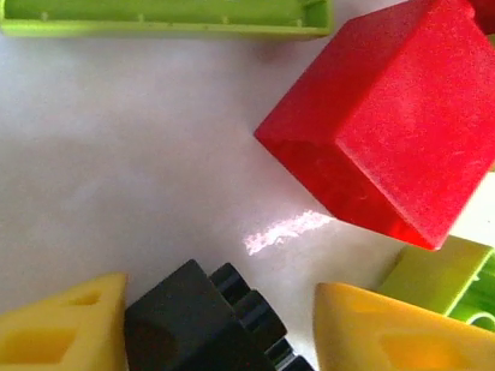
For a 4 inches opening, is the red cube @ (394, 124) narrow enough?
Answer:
yes
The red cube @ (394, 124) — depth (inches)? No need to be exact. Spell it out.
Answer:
three inches
